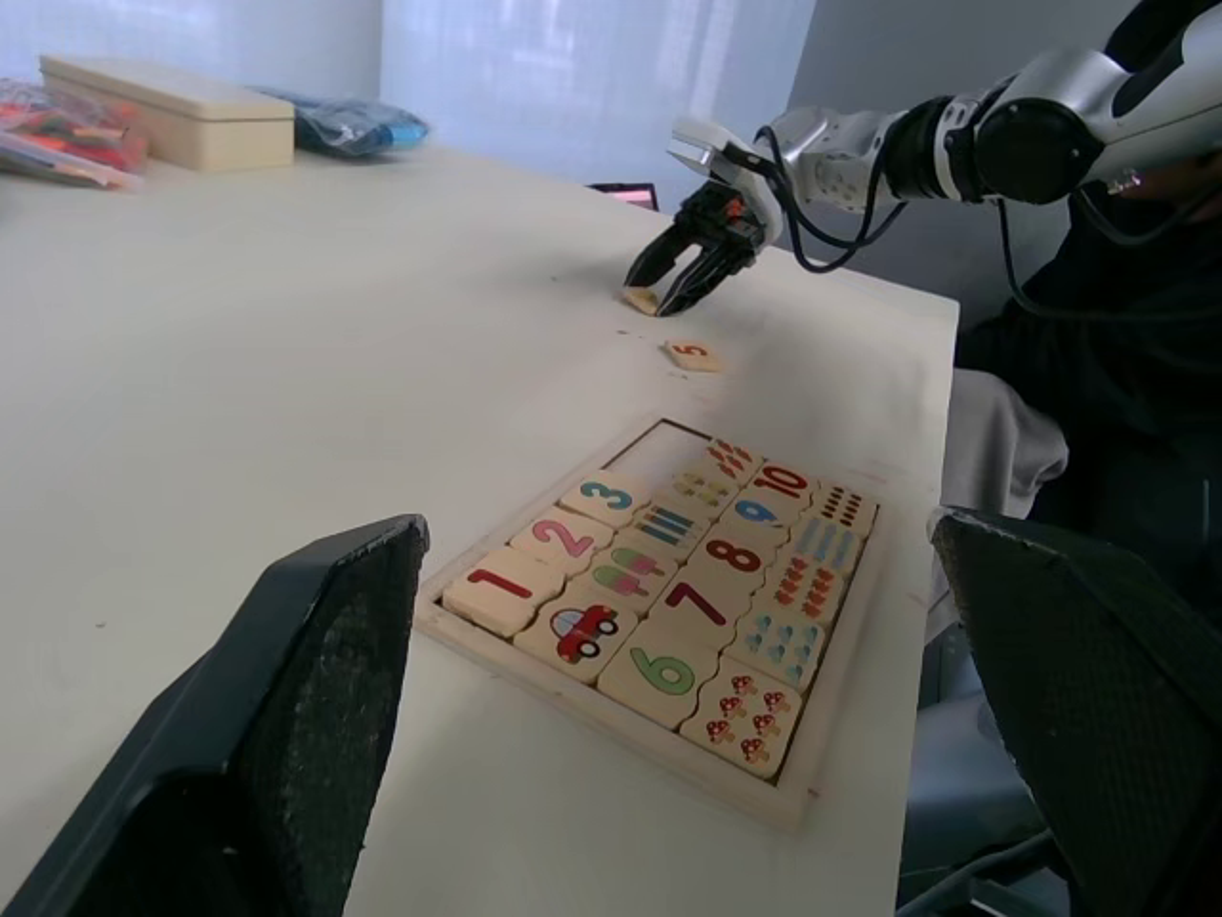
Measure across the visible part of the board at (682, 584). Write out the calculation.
Physical size ≈ 12.8 cm
Edge pixels: (535, 501), (846, 677)
Size in the image = sqrt((846 - 535)^2 + (677 - 501)^2) = 357 px
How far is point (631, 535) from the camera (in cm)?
28.1
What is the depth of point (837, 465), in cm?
38.4
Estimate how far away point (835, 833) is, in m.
0.189
